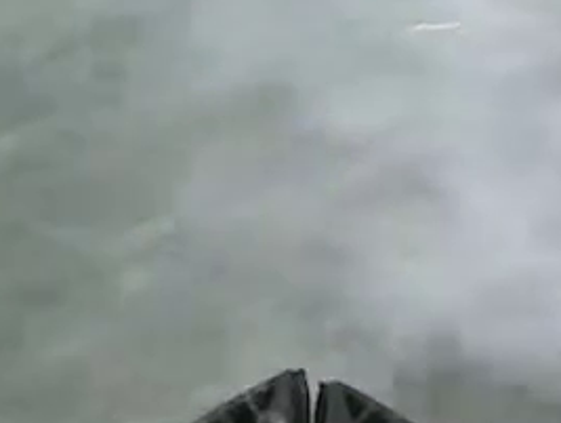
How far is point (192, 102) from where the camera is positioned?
6.25 inches

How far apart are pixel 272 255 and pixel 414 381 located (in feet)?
0.100

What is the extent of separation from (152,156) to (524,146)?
0.060 m

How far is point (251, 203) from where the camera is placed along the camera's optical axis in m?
0.155

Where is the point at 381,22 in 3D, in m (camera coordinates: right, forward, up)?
(0.016, 0.155, 0.031)

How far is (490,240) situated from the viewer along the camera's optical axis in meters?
0.149

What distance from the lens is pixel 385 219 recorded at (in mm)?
152

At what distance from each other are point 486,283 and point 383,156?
2.6cm

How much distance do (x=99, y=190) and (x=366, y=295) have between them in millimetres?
47

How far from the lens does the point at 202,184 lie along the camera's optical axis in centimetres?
15.7

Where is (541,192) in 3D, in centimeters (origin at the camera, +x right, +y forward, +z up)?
(4.1, 14.8, 0.3)

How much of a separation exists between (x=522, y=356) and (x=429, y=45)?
0.170ft

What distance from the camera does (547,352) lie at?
0.478ft

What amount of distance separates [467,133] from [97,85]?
0.202ft

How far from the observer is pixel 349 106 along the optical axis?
15.5cm

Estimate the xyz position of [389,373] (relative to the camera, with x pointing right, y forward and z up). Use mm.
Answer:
(17, 149, -26)

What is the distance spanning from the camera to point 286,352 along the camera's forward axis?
0.497 feet

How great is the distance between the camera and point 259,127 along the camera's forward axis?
15.6 centimetres
